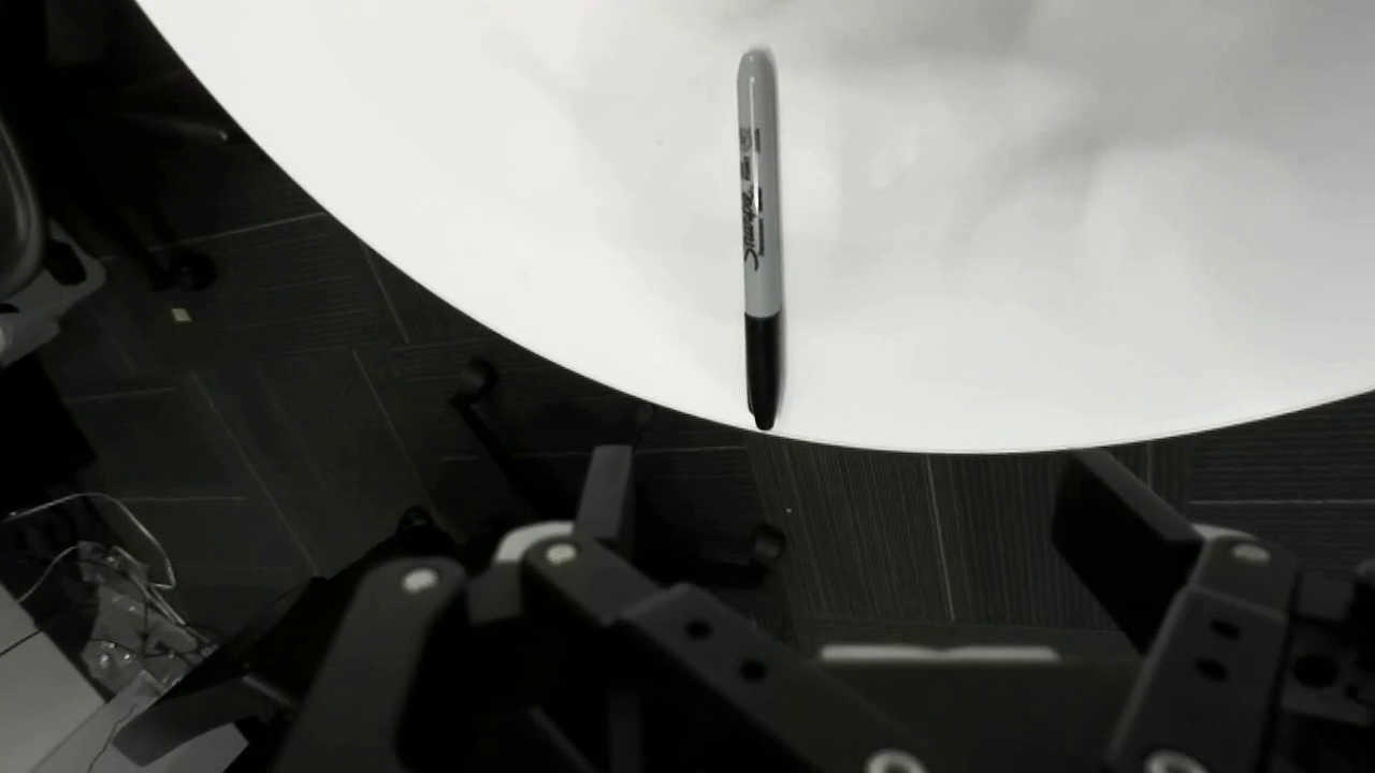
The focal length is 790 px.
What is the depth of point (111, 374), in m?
1.708
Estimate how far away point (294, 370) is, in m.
1.511
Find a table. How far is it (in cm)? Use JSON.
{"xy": [1128, 278], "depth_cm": 24.2}
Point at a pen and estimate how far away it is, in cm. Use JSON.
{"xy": [762, 235], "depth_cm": 26.3}
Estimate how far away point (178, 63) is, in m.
1.177
